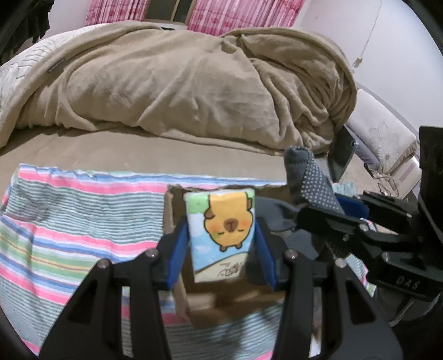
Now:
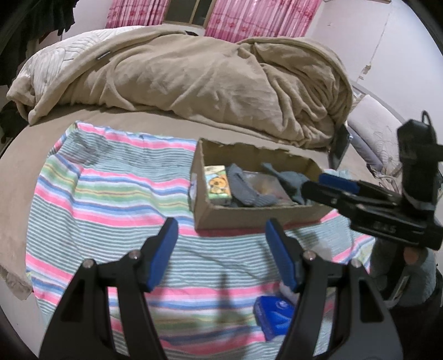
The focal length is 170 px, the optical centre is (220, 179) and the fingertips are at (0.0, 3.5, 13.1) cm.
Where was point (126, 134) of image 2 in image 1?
[76, 175]
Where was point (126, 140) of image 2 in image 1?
[76, 185]
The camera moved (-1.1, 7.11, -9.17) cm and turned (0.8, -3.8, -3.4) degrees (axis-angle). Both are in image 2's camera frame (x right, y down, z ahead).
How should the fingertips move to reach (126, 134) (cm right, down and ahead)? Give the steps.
In image 1: (76, 175)
Lens distortion: too large to triangulate
Depth by eye ~ 28.0 cm
Right of the camera ~ -17.7 cm
Down from the camera ~ -8.5 cm
Offset = (right, down, depth) - fingertips = (-17.7, -8.5, 28.0) - (0.0, 3.5, 13.1) = (-17.7, -12.0, 14.9) cm
Between the fingers? no
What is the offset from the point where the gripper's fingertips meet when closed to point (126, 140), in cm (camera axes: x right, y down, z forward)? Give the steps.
In image 1: (76, 185)
Lens distortion: too large to triangulate
Depth by eye ~ 27.4 cm
Right of the camera ~ -17.3 cm
Down from the camera ~ -7.2 cm
Offset = (right, down, depth) - fingertips = (-17.3, -7.2, 27.4) - (0.0, 3.5, 13.1) = (-17.3, -10.7, 14.3) cm
Between the fingers? no
